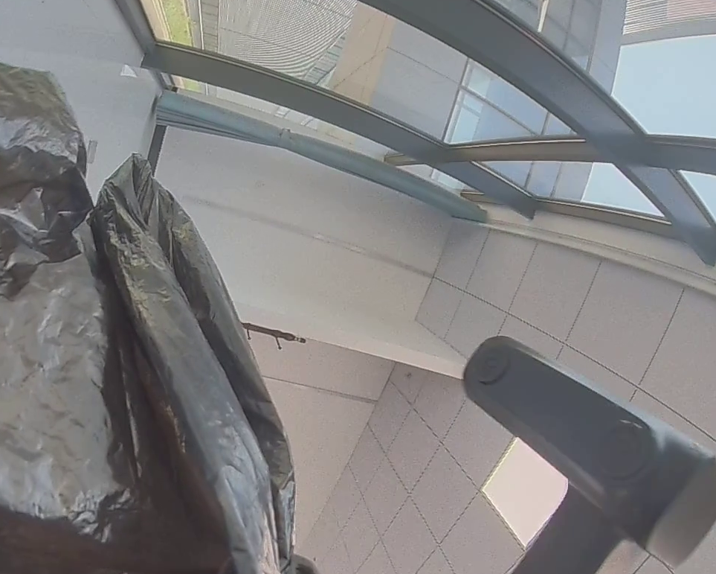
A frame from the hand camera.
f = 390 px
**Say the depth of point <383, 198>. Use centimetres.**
386.5 centimetres

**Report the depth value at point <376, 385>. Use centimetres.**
467.8 centimetres

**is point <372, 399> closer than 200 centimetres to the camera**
no

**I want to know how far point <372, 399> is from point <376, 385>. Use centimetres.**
19.9 centimetres

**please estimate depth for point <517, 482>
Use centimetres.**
277.4 centimetres

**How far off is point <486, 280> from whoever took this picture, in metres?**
3.703 metres

